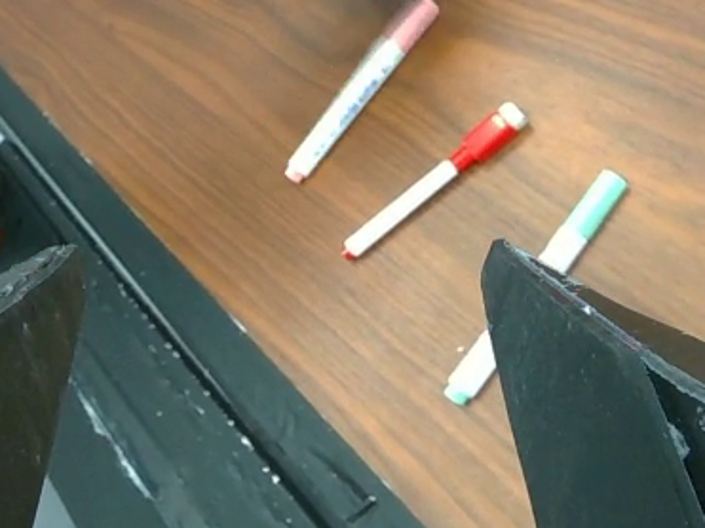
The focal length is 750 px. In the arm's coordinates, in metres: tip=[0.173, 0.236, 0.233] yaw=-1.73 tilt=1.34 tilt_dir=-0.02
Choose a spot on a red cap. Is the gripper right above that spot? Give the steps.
Red cap: at (502, 126)
Going straight down, the gripper lands at: (545, 393)
Gap right in the picture ≈ 0.002 m
Gap up in the picture ≈ 0.121 m
Picture right, in the arm's axes = (cos(yaw), sin(yaw)) = (cos(-1.73), sin(-1.73)) = (-0.159, -0.987)
Picture up, in the arm's axes = (-sin(yaw), cos(yaw)) = (0.987, -0.159)
Move = gap right * picture right + gap up * picture up = 0.002 * (-0.159, -0.987) + 0.121 * (0.987, -0.159) = (0.119, -0.021) m
New position = tip + move = (0.173, 0.236) + (0.119, -0.021) = (0.292, 0.215) m
Distance to move = sqrt(0.119^2 + (-0.021)^2) = 0.121 m
Lined up (within 0.02 m)? 0.121 >= 0.02, so no
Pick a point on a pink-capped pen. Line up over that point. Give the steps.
Pink-capped pen: at (409, 25)
Going straight down, the gripper lands at: (545, 393)
Gap right in the picture ≈ -0.042 m
Gap up in the picture ≈ 0.196 m
Picture right, in the arm's axes = (cos(yaw), sin(yaw)) = (cos(-1.73), sin(-1.73)) = (-0.159, -0.987)
Picture up, in the arm's axes = (-sin(yaw), cos(yaw)) = (0.987, -0.159)
Move = gap right * picture right + gap up * picture up = -0.042 * (-0.159, -0.987) + 0.196 * (0.987, -0.159) = (0.200, 0.010) m
New position = tip + move = (0.173, 0.236) + (0.200, 0.010) = (0.373, 0.246) m
Distance to move = sqrt(0.200^2 + 0.010^2) = 0.200 m
Lined up before moving (within 0.02 m)? 0.200 >= 0.02, so no
